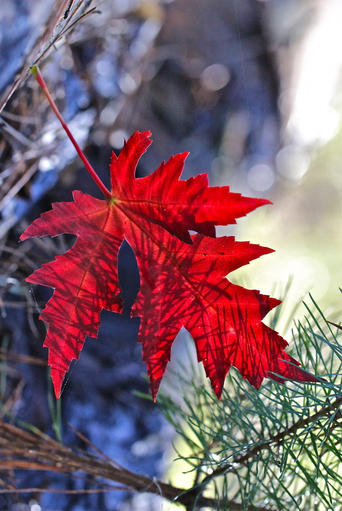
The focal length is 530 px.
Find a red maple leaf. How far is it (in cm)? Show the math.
Pixel: (161, 272)
Endpoints: (56, 203), (314, 379)
Span in the image = √((314 - 56)² + (379 - 203)²) = 312 px
Real span ≈ 8.8 cm
Depth = focal length × real span / span in the image = 530 × 8.8 / 312 = 14.9 cm
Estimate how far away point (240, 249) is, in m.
0.14
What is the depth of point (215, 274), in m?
0.14
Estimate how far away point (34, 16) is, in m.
0.21
